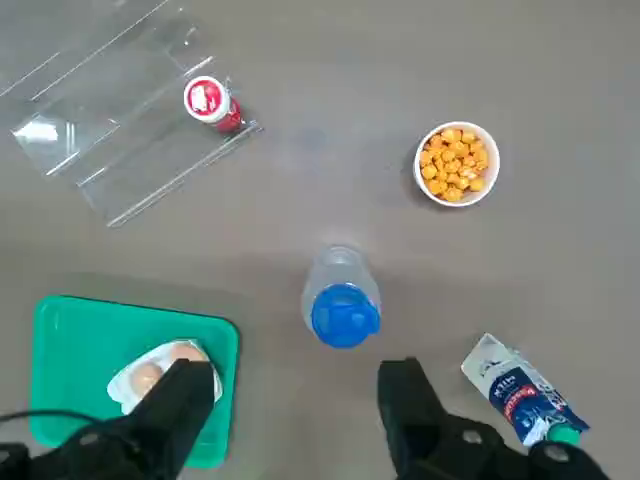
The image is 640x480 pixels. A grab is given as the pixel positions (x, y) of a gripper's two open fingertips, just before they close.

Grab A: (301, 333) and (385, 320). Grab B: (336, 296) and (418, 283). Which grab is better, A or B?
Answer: A

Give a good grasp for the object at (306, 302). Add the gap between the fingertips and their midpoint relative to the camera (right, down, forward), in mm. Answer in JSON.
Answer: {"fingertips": [[298, 309], [384, 303]], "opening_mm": 90, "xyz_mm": [19, 66, 408]}

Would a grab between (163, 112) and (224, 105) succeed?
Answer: No

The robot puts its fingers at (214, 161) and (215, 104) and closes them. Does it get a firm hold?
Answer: No

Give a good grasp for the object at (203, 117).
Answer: [[197, 127], [229, 81]]

